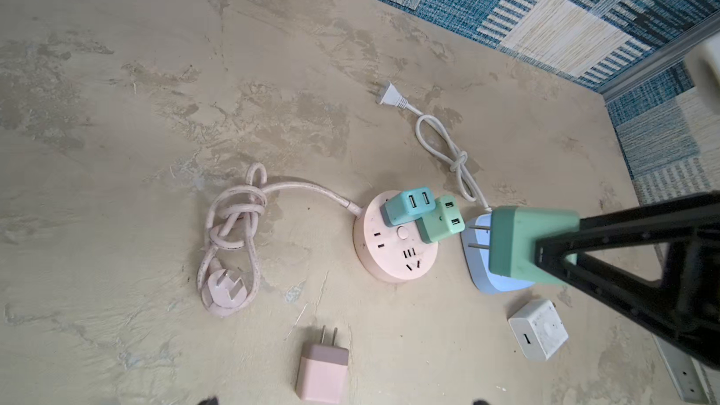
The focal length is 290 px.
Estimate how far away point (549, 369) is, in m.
0.40
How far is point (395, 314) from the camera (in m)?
0.34
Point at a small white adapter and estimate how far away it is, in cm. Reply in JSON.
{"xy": [535, 324], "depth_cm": 37.5}
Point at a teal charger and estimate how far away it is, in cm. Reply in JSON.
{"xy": [412, 203], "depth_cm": 30.5}
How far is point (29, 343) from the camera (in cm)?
22.2
